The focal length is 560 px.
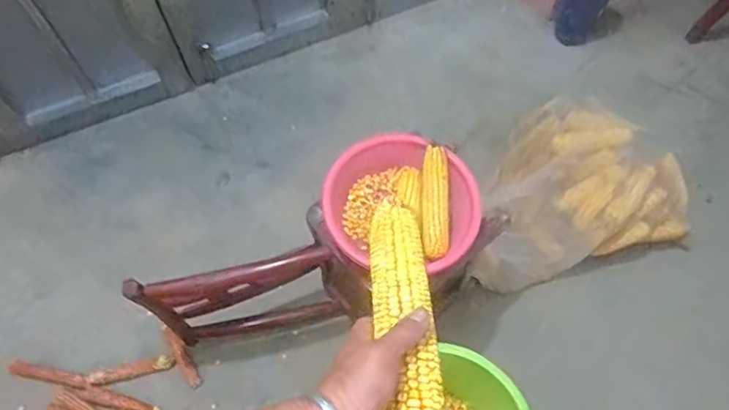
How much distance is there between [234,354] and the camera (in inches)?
52.69

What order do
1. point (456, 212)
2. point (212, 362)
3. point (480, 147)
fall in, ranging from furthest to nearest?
point (480, 147) → point (212, 362) → point (456, 212)

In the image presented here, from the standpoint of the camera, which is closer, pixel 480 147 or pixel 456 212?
pixel 456 212

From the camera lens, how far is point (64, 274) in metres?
1.411

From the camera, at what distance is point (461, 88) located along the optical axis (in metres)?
1.744

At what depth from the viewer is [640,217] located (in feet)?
4.387

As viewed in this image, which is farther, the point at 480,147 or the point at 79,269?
the point at 480,147

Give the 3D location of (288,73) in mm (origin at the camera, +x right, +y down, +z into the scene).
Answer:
(-230, -395, 1694)

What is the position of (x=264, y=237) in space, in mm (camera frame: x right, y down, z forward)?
(-278, 91, 1566)

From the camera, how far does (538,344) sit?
4.672 ft

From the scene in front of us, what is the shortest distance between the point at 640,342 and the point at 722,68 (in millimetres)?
906

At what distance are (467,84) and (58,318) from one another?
4.270 ft

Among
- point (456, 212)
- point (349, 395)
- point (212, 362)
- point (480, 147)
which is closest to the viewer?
point (349, 395)

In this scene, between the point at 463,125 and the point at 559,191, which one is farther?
the point at 463,125

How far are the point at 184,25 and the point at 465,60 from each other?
0.855 m

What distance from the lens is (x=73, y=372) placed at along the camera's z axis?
4.265 feet

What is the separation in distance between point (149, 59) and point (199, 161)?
33.4cm

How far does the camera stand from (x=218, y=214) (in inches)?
59.00

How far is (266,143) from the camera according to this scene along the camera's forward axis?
166.1 centimetres

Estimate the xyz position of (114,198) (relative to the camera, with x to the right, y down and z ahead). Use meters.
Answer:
(-0.658, -0.016, 1.483)

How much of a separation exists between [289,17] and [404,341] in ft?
4.867

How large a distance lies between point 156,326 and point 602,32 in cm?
158.9

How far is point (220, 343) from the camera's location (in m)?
1.335
